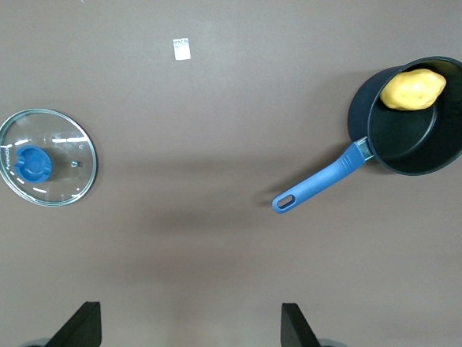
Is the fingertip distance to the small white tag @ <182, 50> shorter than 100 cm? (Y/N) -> Y
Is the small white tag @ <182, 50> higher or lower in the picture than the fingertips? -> higher
